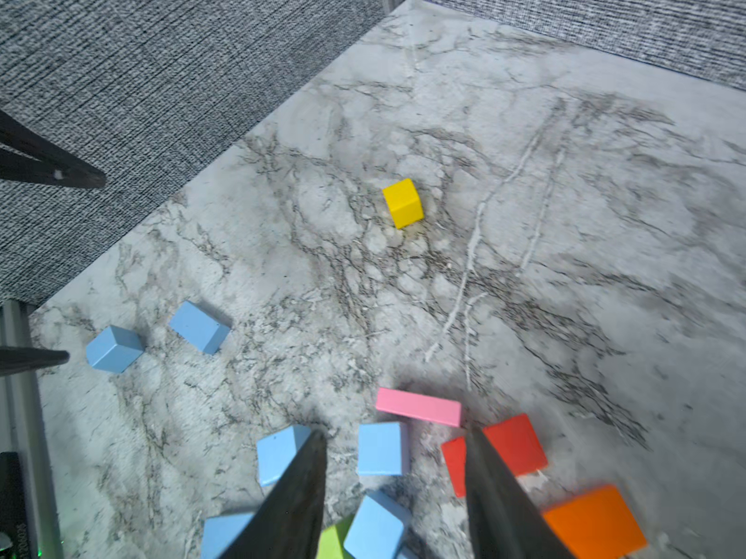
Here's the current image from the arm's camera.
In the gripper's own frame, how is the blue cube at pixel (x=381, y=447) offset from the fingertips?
0.4 in left; 4.3 in down; 3.1 in forward

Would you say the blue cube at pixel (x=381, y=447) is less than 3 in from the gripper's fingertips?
nope

